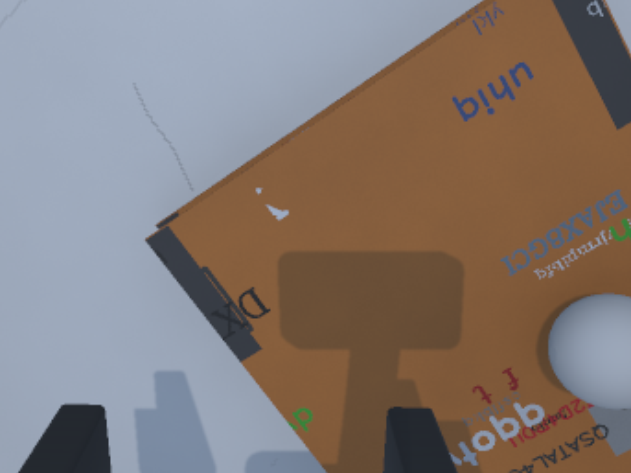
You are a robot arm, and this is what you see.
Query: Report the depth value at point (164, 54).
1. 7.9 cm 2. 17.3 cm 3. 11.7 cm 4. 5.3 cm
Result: 2
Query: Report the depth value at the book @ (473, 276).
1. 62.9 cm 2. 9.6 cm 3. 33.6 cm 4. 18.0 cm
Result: 4
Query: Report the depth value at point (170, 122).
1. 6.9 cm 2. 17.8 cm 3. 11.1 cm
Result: 2
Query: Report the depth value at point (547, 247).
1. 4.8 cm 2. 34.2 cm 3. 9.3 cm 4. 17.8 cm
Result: 4
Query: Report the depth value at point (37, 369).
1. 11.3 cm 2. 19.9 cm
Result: 2
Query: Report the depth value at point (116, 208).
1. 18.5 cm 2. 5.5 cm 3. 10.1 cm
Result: 1
